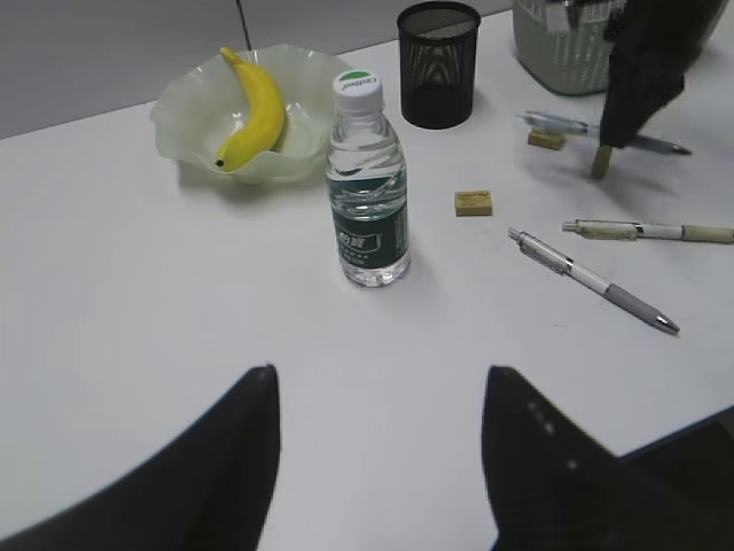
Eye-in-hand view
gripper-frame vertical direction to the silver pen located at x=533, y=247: Down
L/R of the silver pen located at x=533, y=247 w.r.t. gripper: Right
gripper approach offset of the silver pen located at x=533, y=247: 0.34 m
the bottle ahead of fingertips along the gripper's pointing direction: 0.27 m
